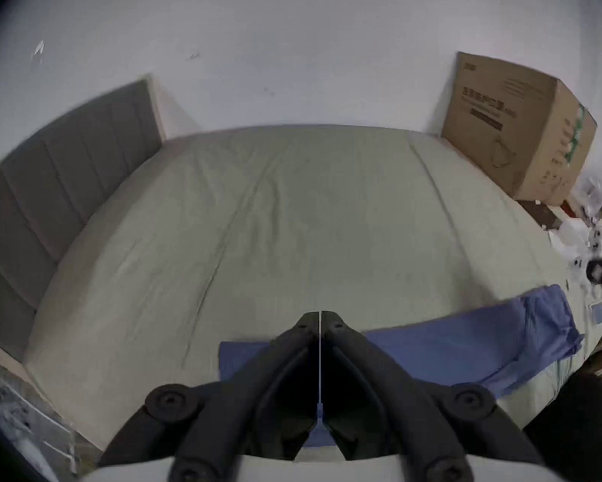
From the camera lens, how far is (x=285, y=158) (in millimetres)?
646

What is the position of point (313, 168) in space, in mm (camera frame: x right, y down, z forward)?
(34, -209, 594)

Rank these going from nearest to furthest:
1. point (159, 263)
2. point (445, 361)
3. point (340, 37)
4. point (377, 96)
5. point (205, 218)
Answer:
1. point (445, 361)
2. point (159, 263)
3. point (205, 218)
4. point (340, 37)
5. point (377, 96)

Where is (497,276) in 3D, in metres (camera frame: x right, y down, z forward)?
(0.401, 0.083, 0.317)

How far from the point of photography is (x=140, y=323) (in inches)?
11.03

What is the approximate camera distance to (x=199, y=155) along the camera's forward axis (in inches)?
27.62

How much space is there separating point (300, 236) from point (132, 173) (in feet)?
2.507

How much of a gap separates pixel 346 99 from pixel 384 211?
687 millimetres

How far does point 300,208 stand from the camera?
0.468 m

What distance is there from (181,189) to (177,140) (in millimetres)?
552

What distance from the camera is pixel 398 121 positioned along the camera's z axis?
892 mm

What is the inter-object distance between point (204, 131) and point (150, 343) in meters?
0.986

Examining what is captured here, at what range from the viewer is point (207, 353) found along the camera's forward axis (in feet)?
0.853

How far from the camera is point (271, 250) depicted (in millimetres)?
388

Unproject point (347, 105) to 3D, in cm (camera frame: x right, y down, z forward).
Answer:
(20.7, -62.8, 84.7)

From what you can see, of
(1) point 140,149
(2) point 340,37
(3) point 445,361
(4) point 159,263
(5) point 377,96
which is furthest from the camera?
(5) point 377,96

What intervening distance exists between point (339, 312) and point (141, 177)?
0.780m

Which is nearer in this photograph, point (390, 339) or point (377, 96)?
point (390, 339)

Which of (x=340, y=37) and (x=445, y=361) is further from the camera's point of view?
(x=340, y=37)

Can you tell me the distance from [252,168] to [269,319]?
45.7cm

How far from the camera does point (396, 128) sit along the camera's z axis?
911 millimetres

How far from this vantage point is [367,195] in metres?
0.497

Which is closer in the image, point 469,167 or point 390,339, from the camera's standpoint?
point 390,339
